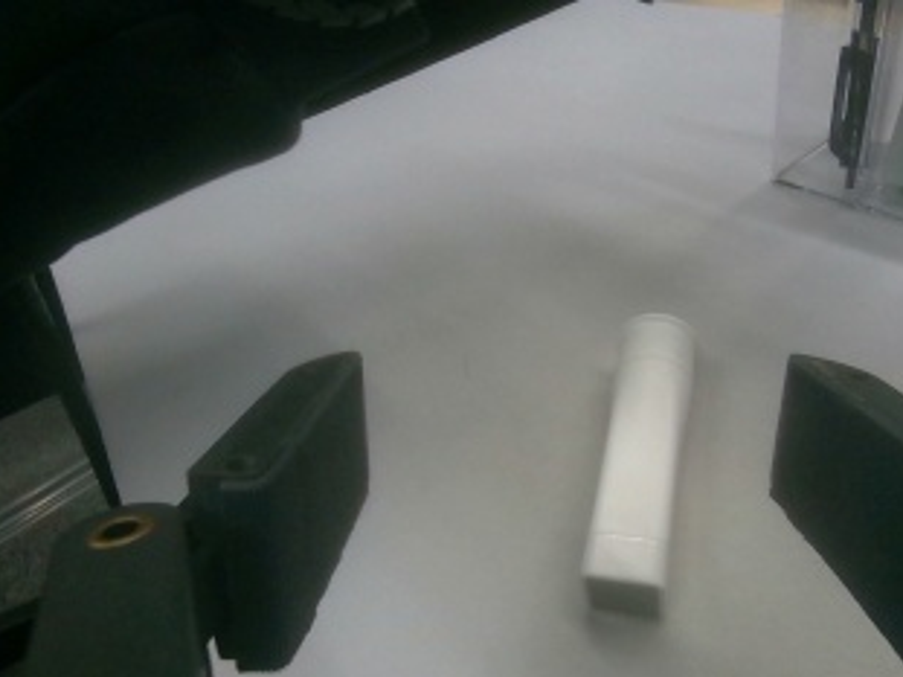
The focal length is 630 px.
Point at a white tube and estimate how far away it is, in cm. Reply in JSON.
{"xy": [631, 524], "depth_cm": 15.2}
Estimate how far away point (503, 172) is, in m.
0.349
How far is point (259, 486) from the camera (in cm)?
6.5
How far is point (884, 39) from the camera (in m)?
0.221
